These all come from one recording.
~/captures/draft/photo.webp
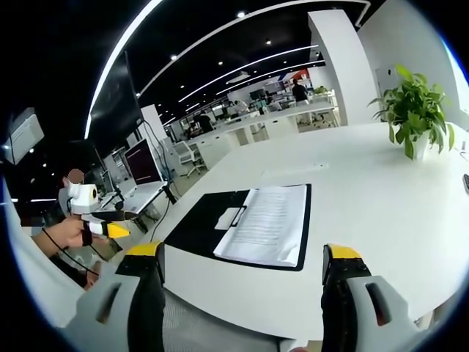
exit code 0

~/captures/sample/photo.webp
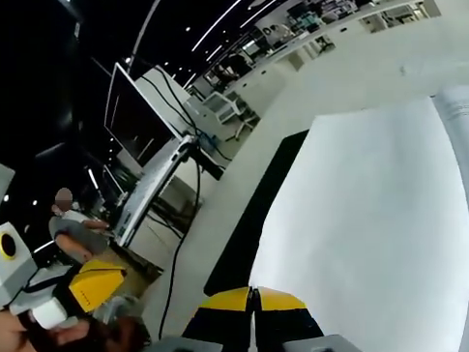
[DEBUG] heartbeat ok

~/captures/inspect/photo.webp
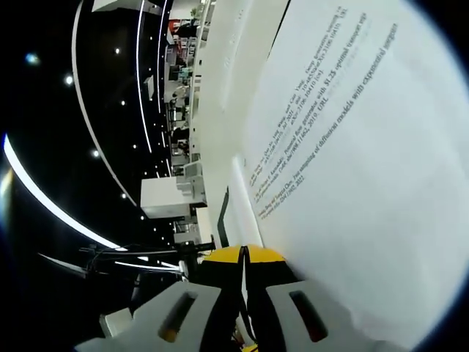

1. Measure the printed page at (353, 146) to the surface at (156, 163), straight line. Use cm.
566.8 cm
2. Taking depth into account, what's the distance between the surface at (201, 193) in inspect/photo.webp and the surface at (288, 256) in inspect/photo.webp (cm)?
401.7 cm
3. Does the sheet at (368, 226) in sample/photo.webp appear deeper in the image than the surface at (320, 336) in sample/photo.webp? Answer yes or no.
Yes
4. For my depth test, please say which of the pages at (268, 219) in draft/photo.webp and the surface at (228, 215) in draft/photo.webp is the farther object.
The surface at (228, 215) in draft/photo.webp
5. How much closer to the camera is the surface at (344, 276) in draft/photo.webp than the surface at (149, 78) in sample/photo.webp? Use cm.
390.1 cm
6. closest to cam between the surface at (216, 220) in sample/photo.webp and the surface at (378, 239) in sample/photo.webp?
The surface at (378, 239) in sample/photo.webp
